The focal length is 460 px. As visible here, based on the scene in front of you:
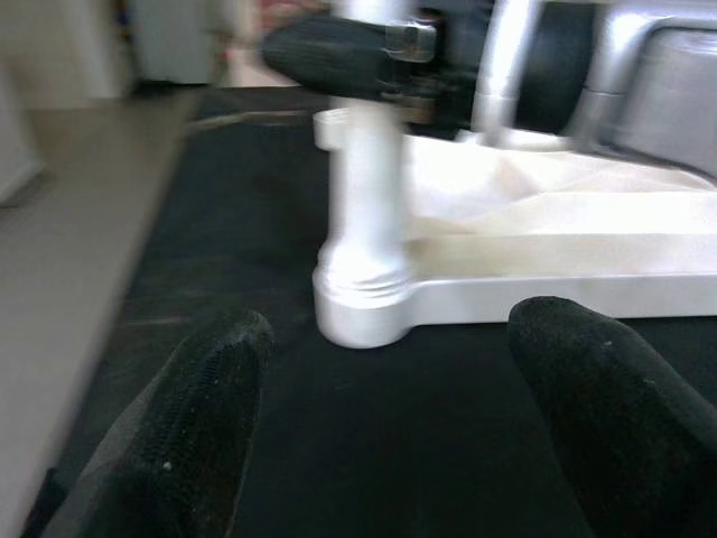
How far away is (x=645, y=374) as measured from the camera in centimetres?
6.6

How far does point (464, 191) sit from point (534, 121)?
0.864 feet

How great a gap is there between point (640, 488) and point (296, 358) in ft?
0.752

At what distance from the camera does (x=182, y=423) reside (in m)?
0.063

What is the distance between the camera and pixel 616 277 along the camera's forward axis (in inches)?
10.78

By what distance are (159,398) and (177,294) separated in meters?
0.283

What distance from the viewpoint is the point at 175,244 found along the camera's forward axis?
1.258ft

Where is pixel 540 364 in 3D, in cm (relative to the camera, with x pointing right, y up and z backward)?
(3.5, -1.8, -8.8)

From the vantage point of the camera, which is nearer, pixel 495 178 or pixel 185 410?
pixel 185 410

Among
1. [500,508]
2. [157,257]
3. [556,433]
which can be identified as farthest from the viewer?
[157,257]

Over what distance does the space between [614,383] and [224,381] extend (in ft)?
0.200

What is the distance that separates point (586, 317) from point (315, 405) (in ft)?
0.629

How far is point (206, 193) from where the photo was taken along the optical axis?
46.1 centimetres

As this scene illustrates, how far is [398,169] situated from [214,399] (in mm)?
174

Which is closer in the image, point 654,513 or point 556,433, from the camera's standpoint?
point 654,513

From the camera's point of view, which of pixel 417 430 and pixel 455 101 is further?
pixel 417 430

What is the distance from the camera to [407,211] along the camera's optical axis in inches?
9.90

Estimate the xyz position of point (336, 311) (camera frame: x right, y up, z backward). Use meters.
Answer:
(-0.014, -0.024, -0.266)

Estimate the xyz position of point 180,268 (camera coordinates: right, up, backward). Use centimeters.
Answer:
(-14.0, 0.1, -35.6)

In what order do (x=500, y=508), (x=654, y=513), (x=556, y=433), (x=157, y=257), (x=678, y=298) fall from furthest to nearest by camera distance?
(x=157, y=257) > (x=678, y=298) > (x=500, y=508) > (x=556, y=433) > (x=654, y=513)

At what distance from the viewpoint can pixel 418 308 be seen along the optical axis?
0.284 m

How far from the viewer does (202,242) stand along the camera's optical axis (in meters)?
0.387

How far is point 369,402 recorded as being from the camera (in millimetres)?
252
